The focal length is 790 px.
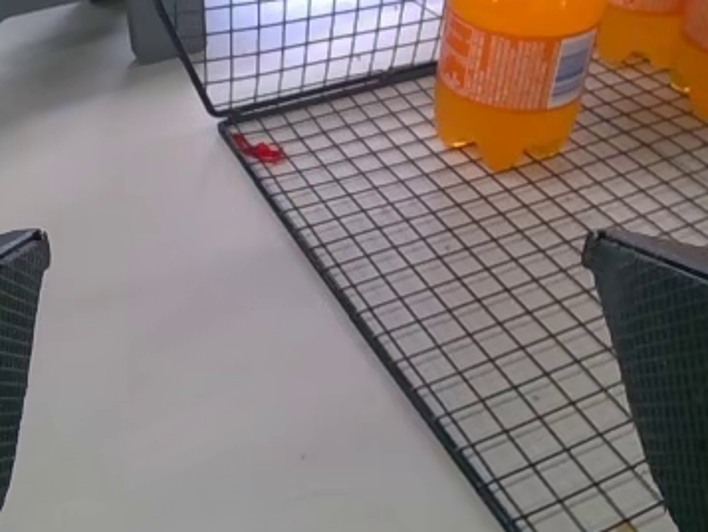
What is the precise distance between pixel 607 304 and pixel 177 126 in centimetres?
30.7

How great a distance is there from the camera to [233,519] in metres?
0.225

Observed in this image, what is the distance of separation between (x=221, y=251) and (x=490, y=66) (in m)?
0.130

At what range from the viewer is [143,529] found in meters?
0.220

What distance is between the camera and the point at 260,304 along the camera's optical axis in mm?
288

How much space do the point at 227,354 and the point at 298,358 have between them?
24mm

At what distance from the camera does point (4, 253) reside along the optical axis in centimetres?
8.5

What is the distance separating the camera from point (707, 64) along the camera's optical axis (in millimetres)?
372

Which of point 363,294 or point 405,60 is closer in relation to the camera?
point 363,294

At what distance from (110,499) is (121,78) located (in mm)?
256

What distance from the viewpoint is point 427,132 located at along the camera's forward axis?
38.0 cm

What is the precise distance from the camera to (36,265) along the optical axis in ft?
0.303

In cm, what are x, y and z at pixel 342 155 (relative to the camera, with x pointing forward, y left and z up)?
(36.3, 0.6, 5.1)

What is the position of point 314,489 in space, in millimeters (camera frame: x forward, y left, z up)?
(234, 12, -65)

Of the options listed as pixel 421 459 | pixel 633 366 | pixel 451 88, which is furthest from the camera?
pixel 451 88

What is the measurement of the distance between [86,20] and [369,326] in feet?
0.986

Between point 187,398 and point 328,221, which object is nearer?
point 187,398

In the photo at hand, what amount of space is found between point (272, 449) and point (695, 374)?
176mm

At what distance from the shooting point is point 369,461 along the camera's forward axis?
243 mm

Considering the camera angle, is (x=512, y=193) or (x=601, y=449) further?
(x=512, y=193)

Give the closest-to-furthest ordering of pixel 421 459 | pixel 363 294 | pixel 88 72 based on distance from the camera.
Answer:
pixel 421 459
pixel 363 294
pixel 88 72

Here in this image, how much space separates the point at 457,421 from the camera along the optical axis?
25.4 centimetres

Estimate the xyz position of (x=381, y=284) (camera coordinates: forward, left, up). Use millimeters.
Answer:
(300, -10, -7)
